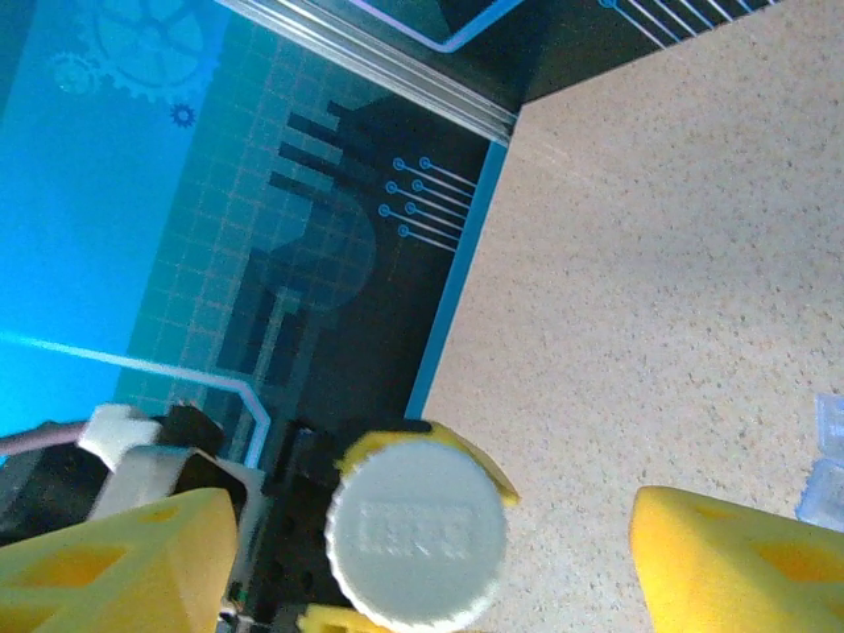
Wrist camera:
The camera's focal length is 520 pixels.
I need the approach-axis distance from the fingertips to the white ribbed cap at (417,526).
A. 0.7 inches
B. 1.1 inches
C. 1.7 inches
A
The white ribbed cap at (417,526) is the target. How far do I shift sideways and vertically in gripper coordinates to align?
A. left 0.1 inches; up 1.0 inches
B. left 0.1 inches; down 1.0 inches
B
